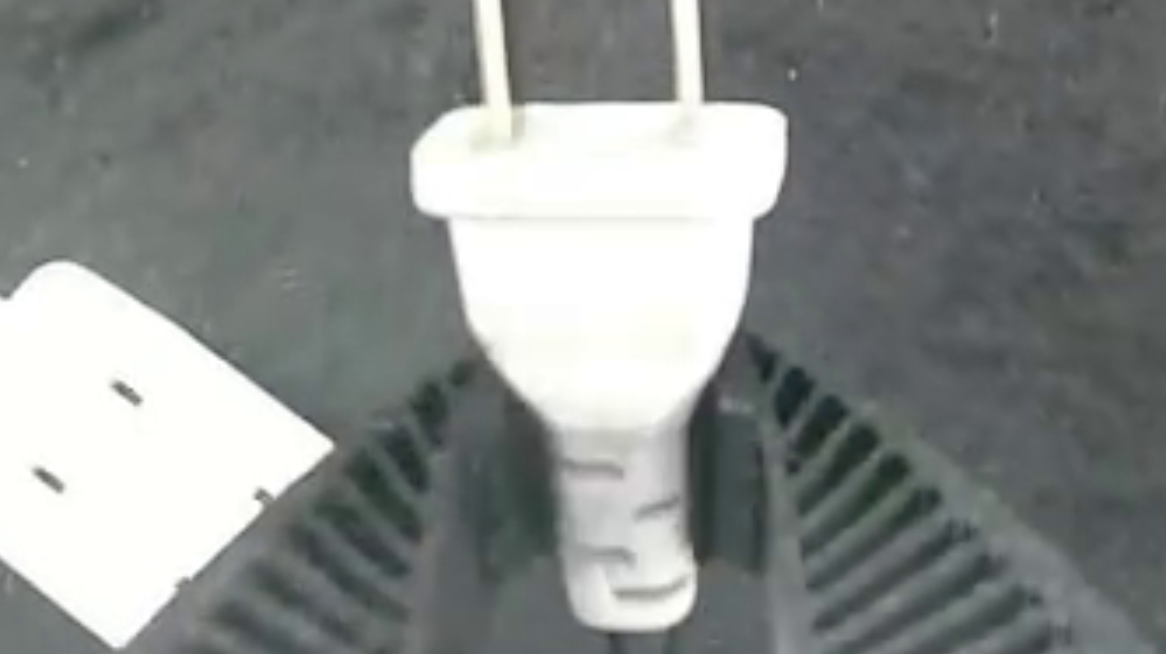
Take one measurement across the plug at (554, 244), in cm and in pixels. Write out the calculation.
Real size ≈ 2.3 cm
Edges: (443, 221), (748, 285)
Apparent size = √((748 − 443)² + (285 − 221)²) = 312 px
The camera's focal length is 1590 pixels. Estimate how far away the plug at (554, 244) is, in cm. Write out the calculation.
Depth = focal length × real size ÷ apparent size = 1590 × 2.3 ÷ 312 = 11.7 cm
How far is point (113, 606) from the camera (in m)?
0.182
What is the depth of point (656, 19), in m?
0.221
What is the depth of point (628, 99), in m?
0.216
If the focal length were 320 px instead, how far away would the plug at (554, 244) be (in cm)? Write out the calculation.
Depth = focal length × real size ÷ apparent size = 320 × 2.3 ÷ 312 = 2.4 cm
